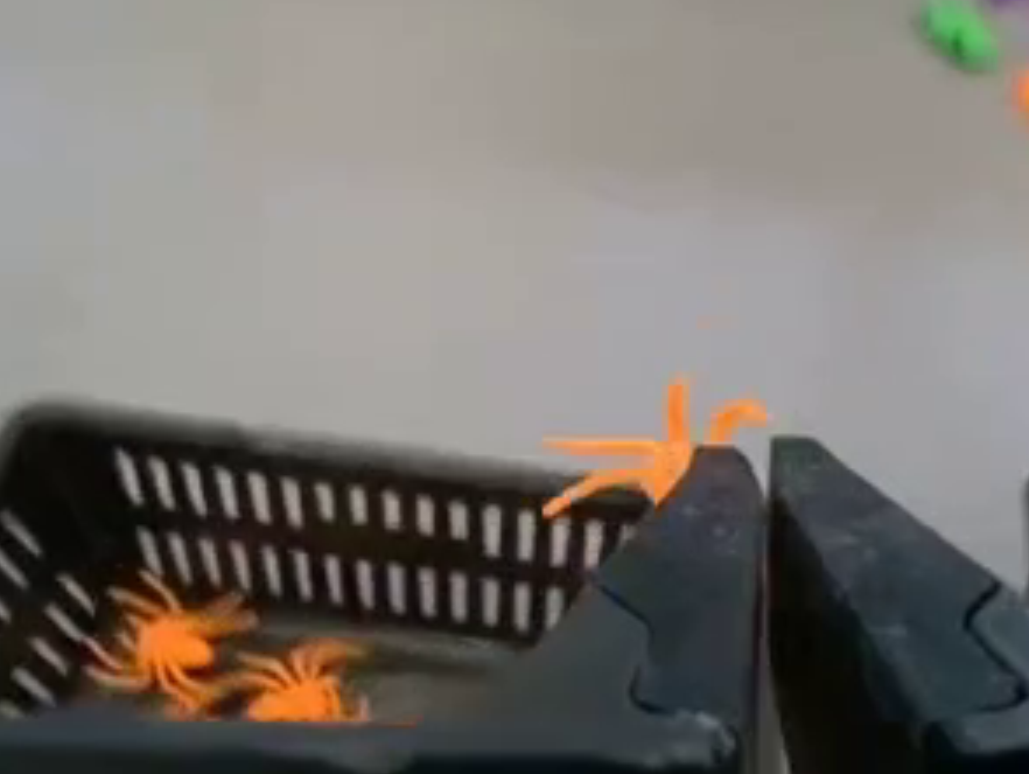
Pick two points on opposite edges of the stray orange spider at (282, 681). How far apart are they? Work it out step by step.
Real size ≈ 2.6 cm
Edges: (218, 681), (341, 681)
Apparent size = 341 − 218 = 123 px
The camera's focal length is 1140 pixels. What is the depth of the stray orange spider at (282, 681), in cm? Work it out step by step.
Distance = focal length × real size ÷ apparent size = 1140 × 2.6 ÷ 123 = 24.1 cm
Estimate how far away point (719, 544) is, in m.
0.08
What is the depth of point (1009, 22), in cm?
44.0
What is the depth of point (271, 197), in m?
0.35
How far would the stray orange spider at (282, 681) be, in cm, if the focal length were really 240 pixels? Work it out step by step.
Distance = focal length × real size ÷ apparent size = 240 × 2.6 ÷ 123 = 5.1 cm
